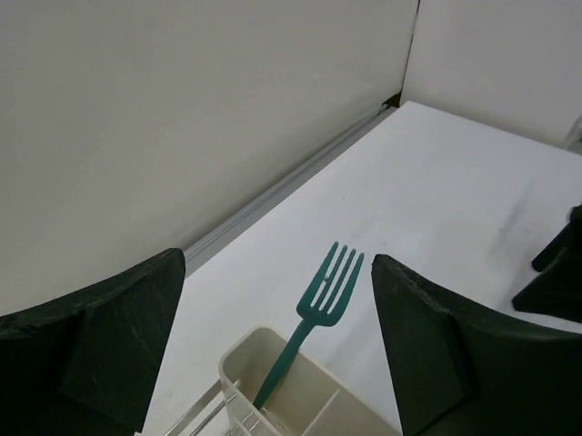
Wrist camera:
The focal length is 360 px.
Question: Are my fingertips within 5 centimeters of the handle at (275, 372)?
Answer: no

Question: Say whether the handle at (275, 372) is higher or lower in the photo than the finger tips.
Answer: lower

